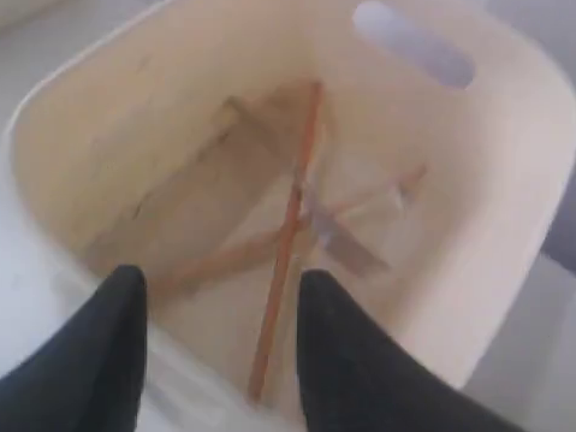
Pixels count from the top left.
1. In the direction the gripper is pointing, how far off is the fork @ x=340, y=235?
About 23.8 centimetres
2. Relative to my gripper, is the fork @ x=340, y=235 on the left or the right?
Right
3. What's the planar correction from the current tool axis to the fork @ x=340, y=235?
Right by 8.1 centimetres, down by 11.1 centimetres
